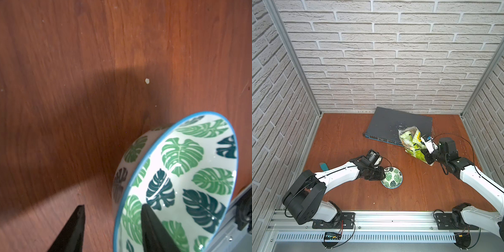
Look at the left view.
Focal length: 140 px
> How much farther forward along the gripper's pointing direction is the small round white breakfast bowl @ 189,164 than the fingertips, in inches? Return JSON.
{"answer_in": 1.9}
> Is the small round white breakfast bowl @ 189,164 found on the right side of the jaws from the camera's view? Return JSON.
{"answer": true}
